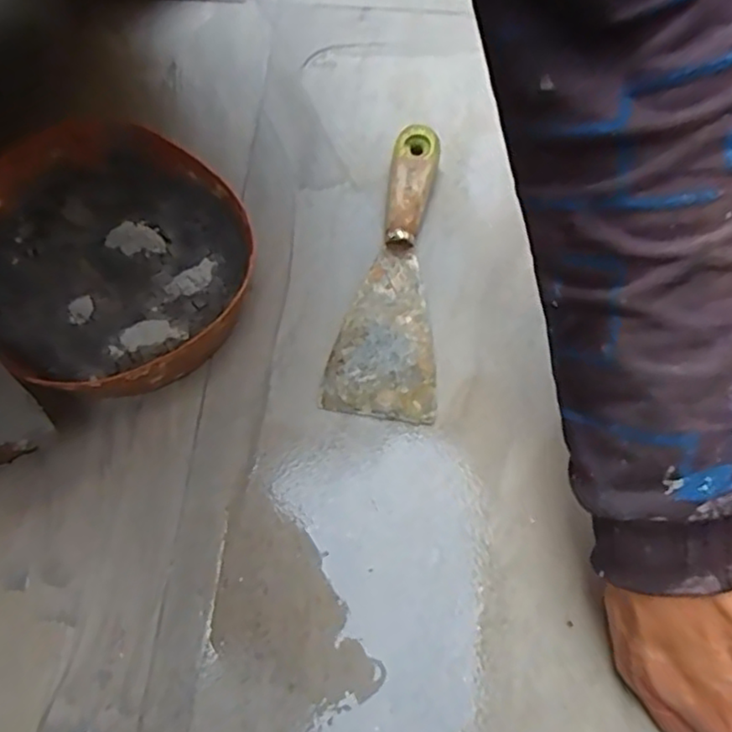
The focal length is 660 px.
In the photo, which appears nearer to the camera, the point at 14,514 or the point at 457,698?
the point at 457,698

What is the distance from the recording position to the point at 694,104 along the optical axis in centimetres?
22.4

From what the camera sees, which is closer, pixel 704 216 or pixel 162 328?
pixel 704 216

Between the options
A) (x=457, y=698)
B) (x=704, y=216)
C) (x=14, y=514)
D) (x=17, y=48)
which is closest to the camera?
(x=704, y=216)

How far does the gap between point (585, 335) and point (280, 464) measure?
18.8 centimetres

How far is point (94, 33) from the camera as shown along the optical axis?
1.767ft

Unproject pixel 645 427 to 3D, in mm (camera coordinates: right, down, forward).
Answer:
(109, 24, 261)

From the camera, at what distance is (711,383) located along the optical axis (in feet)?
0.81

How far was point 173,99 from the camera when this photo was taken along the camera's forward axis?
1.648ft

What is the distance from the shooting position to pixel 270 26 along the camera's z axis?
53.3cm

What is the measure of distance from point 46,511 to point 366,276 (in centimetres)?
24.1

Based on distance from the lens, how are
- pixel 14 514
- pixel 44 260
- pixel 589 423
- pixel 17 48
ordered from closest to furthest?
pixel 589 423
pixel 14 514
pixel 44 260
pixel 17 48

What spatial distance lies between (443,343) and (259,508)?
153 mm

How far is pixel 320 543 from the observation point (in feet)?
1.19

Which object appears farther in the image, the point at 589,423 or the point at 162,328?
the point at 162,328

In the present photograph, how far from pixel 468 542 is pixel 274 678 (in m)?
0.13

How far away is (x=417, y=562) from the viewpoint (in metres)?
0.36

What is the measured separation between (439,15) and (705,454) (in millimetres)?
421

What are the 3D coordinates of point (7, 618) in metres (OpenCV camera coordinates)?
(-0.195, 0.137, 0.339)

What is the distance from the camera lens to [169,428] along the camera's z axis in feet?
1.28

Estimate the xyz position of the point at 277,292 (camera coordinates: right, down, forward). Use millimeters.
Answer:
(-58, -48, 431)

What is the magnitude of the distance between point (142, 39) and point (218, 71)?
7.2cm

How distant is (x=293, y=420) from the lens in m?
0.40
